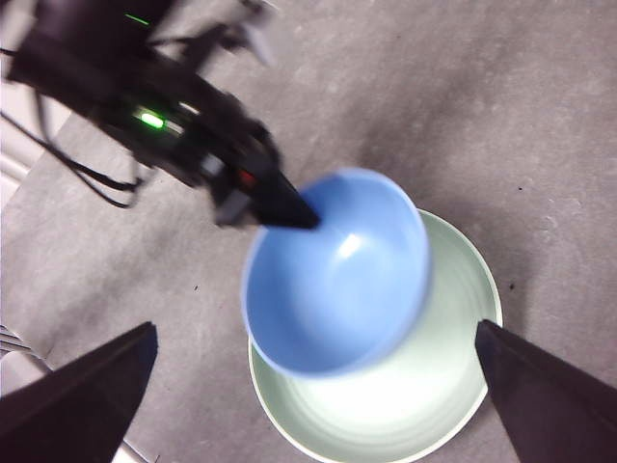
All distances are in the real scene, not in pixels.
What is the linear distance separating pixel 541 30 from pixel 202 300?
0.415 metres

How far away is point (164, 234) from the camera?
1.682 ft

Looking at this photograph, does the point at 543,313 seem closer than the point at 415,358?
Yes

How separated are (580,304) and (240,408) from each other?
0.893 feet

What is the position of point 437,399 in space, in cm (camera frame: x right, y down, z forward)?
(8.4, 11.8, 30.3)

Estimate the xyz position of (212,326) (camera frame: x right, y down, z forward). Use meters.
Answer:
(-0.100, 0.093, 0.421)

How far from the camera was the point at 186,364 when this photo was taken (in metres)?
0.414

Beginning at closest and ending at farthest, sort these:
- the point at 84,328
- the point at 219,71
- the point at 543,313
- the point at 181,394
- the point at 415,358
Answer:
the point at 543,313
the point at 415,358
the point at 181,394
the point at 84,328
the point at 219,71

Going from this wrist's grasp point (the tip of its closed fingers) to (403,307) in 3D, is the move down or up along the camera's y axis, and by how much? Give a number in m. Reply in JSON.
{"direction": "down", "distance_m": 0.023}

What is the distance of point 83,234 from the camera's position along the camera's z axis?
1.918 feet

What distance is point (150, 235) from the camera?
52.3 centimetres

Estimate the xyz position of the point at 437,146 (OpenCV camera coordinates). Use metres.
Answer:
(0.111, -0.077, 0.399)

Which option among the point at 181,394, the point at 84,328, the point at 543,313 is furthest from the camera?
the point at 84,328

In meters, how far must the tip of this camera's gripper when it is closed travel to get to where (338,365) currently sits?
0.177

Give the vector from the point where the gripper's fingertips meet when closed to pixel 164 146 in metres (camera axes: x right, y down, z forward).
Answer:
(-0.092, -0.080, 0.140)

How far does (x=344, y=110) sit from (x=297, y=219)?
20.6cm

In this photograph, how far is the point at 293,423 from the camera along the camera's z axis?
0.335 metres

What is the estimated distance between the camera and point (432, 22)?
47.3cm

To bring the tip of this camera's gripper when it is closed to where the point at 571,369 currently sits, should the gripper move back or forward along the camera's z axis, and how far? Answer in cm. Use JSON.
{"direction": "back", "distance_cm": 3.2}

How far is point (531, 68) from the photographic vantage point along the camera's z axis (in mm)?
391

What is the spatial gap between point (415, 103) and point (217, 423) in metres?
0.349

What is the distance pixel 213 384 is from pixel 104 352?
1.026ft

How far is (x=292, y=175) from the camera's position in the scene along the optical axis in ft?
1.522

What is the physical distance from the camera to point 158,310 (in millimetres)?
463

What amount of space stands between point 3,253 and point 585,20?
79.2 centimetres

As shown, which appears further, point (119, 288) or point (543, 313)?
point (119, 288)

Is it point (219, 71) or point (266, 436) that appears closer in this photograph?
point (266, 436)
